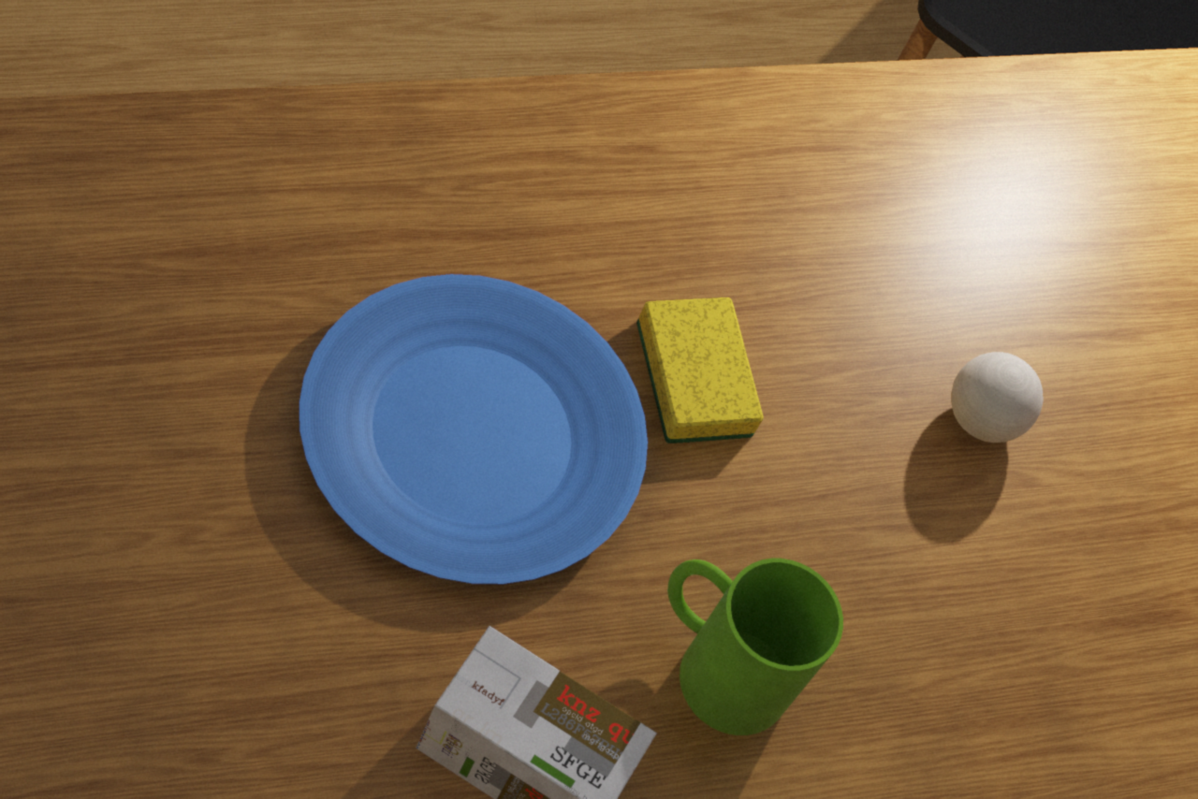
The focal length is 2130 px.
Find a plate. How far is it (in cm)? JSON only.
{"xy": [473, 428], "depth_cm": 148.7}
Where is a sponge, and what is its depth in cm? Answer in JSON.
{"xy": [699, 370], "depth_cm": 152.7}
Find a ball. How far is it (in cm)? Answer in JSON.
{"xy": [997, 397], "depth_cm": 153.6}
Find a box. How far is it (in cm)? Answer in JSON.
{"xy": [531, 729], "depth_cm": 130.8}
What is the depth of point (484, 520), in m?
1.45
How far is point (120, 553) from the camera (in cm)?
138.4
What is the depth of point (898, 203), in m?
1.68
